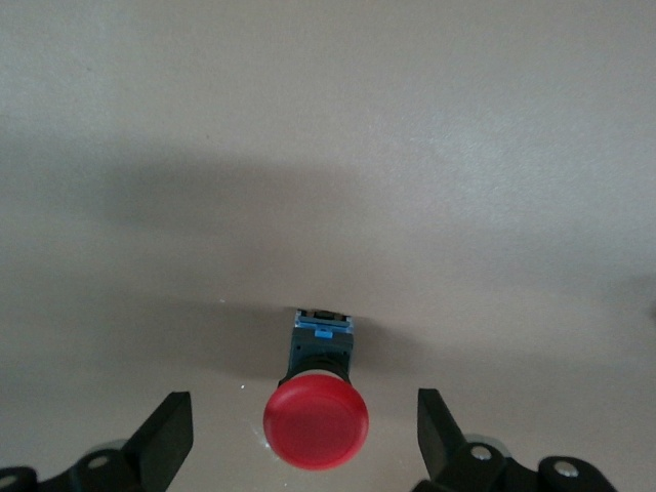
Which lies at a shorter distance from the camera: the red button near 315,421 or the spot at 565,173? It looks like the red button near 315,421 is nearer.
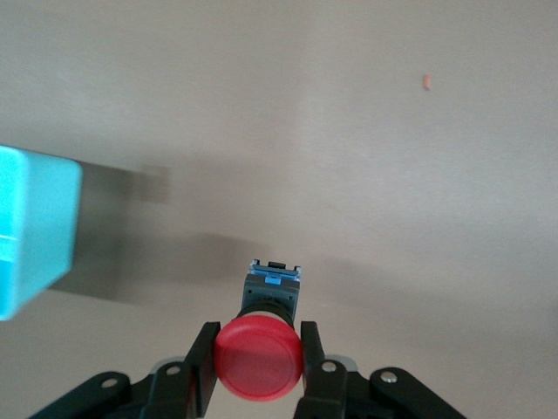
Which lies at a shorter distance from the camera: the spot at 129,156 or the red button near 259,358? It looks like the red button near 259,358 is nearer.
